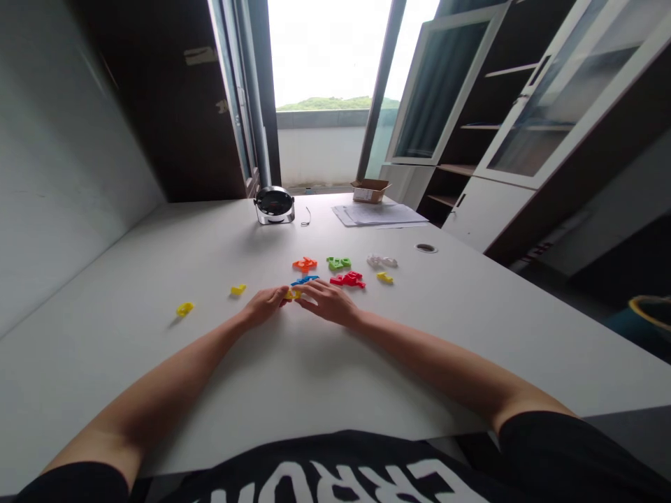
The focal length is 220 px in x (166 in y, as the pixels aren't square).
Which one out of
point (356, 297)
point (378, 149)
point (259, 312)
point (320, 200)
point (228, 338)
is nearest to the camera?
point (228, 338)

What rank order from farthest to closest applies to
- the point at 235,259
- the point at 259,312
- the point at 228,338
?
the point at 235,259 > the point at 259,312 > the point at 228,338

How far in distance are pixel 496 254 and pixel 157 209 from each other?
222.0cm

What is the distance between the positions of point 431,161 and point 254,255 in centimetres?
196.8

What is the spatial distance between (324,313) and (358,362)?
117 mm

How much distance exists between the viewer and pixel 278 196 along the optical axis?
31.17 inches

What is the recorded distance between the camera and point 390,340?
38.9cm

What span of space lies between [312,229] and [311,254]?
0.21m

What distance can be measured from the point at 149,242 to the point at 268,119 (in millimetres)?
1679

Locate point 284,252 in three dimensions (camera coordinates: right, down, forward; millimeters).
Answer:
(-161, 3, 683)

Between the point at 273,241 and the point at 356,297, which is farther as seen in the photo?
the point at 273,241

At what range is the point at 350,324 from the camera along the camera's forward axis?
42.0cm

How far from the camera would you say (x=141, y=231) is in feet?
2.39

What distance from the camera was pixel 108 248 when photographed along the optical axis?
0.59m

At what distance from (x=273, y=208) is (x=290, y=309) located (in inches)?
20.66

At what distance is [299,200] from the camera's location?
3.611 feet

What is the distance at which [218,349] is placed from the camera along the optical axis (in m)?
0.34

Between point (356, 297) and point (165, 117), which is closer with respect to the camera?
point (356, 297)

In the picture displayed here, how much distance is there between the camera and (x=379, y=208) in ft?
3.44

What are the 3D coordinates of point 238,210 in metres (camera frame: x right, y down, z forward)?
(-0.463, -0.264, 0.976)

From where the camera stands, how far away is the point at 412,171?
205.2 cm

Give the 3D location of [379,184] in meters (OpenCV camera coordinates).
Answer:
(0.203, -0.418, 1.091)

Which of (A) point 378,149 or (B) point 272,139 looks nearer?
(B) point 272,139
